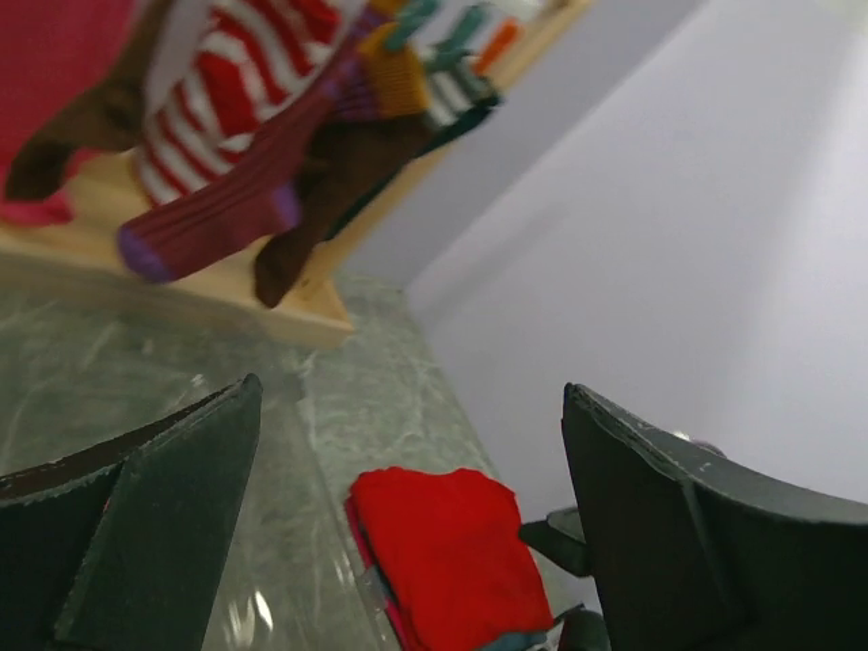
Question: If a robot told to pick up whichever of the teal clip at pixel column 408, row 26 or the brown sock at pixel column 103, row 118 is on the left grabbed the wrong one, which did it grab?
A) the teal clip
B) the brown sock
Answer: A

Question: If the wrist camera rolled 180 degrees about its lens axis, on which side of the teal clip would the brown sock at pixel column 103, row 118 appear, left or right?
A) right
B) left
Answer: A

